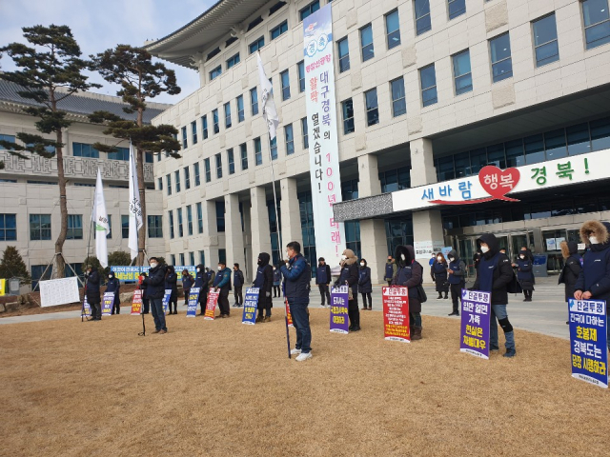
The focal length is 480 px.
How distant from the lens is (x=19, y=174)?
48.5 meters

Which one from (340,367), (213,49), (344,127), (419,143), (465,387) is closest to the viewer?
(465,387)

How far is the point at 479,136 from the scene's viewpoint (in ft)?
87.5

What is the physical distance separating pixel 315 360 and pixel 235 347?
2524 mm

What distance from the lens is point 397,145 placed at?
27250mm

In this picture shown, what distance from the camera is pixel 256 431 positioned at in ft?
16.0

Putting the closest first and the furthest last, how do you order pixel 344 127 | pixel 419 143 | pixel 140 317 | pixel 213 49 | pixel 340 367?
1. pixel 340 367
2. pixel 140 317
3. pixel 419 143
4. pixel 344 127
5. pixel 213 49

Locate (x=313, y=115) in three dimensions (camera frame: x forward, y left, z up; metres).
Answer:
(30.83, -0.52, 7.31)

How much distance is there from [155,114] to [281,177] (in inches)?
1384

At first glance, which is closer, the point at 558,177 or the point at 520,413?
the point at 520,413

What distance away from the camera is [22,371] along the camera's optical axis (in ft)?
28.9

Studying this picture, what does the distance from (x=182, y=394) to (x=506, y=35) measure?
22.8 metres

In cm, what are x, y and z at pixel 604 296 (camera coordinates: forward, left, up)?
(605, -381, -87)

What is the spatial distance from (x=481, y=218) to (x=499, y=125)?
5617mm

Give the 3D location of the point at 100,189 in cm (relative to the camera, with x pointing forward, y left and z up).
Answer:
(2628, 1128, 213)

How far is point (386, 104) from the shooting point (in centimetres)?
2773

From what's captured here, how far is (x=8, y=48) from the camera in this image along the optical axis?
32.2 meters

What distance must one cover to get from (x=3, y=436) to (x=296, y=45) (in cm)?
3260

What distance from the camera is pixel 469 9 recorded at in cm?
2367

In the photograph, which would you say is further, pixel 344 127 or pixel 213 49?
pixel 213 49

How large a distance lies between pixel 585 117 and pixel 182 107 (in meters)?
36.3

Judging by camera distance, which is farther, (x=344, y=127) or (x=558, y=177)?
(x=344, y=127)

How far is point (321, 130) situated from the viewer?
1190 inches
